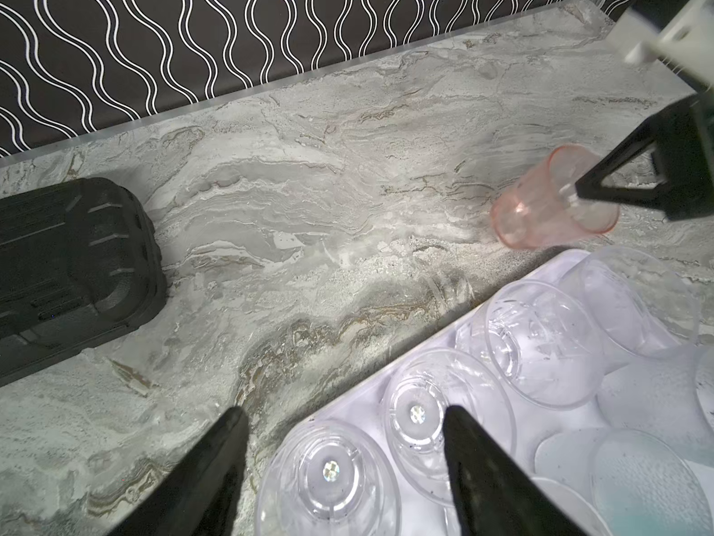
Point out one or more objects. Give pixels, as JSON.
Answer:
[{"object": "clear glasses", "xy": [330, 470]}]

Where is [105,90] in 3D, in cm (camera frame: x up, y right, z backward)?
(21.4, -32.5, -36.8)

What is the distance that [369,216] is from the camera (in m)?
0.35

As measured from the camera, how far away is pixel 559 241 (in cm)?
30.0

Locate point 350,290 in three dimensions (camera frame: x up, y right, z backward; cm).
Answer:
(-2.1, -0.8, -31.9)

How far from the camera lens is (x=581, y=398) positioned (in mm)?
292

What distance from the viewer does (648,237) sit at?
1.184 feet

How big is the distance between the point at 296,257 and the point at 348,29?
1.136 feet

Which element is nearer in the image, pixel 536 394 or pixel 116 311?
pixel 116 311

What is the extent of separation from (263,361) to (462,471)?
0.23 metres

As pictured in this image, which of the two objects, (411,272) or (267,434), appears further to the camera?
(411,272)

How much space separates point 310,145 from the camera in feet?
1.25

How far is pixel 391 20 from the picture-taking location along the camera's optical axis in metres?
0.45

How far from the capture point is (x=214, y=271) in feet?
1.04

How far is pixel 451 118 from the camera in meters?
0.41

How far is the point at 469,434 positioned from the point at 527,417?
0.815ft

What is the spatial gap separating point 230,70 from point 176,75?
71 mm

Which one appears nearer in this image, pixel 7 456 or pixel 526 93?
pixel 7 456
